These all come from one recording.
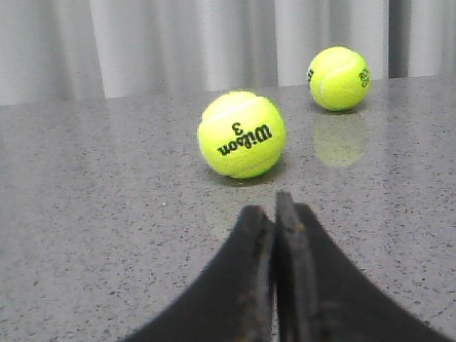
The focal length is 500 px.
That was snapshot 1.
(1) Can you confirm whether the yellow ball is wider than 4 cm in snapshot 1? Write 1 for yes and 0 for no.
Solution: 1
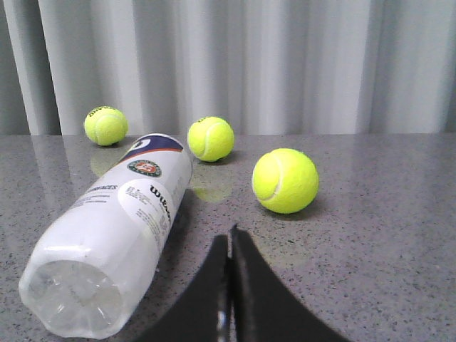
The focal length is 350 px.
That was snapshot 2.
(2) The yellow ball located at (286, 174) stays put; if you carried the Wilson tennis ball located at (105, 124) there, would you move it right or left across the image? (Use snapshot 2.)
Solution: Right
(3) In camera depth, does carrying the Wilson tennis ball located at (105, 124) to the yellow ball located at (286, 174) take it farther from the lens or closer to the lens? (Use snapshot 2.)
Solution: Closer
